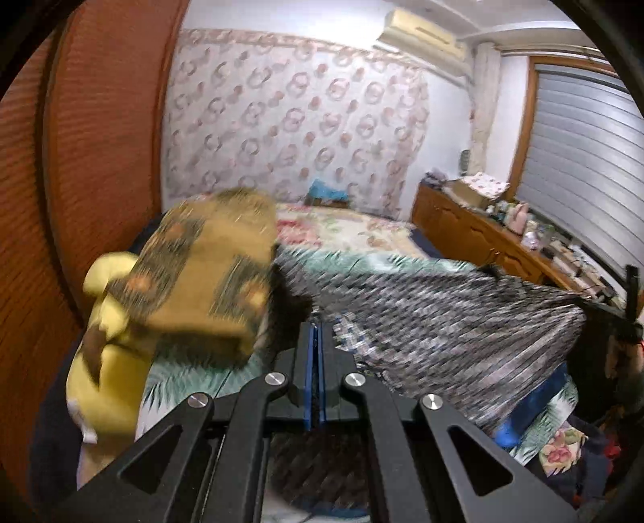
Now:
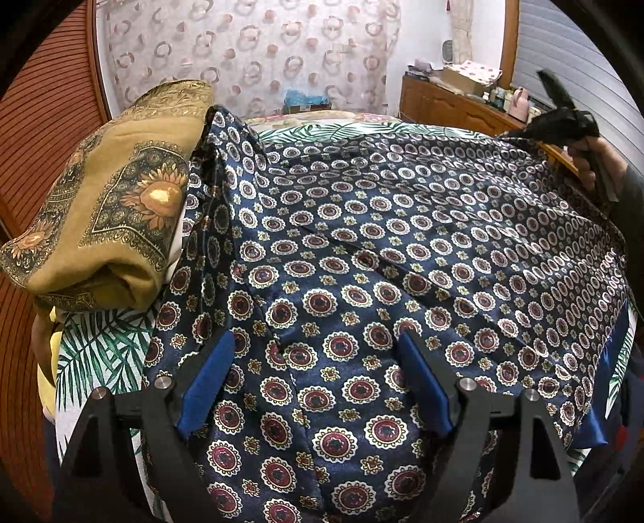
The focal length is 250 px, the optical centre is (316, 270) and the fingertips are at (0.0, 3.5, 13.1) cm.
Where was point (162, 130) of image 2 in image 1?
[251, 245]
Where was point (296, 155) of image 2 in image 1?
[325, 281]
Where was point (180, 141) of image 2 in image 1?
[262, 257]
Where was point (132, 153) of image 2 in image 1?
[234, 259]
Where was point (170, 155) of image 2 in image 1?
[259, 269]
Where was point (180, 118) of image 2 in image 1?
[260, 236]
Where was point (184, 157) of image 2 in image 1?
[266, 273]
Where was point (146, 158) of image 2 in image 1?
[246, 268]
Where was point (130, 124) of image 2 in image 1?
[225, 228]
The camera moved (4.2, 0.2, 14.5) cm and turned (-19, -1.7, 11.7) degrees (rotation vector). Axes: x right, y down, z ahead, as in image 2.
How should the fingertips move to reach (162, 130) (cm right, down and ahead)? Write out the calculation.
In image 1: (251, 245)
Lens distortion: too large to triangulate
Estimated depth ~ 16.5 cm
Right of the camera ~ -13.7 cm
Down from the camera ~ -12.6 cm
Offset = (right, down, depth) - fingertips = (-13.7, -12.6, 16.5) - (0.0, 3.5, 13.1) = (-13.7, -16.1, 3.4) cm
Between the fingers? no
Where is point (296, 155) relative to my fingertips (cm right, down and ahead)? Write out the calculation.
In image 1: (325, 281)
Lens distortion: too large to triangulate
Estimated depth ~ 22.0 cm
Right of the camera ~ -1.9 cm
Down from the camera ~ -11.1 cm
Offset = (right, down, depth) - fingertips = (-1.9, -11.1, 22.0) - (0.0, 3.5, 13.1) = (-1.9, -14.6, 8.9) cm
Between the fingers? no
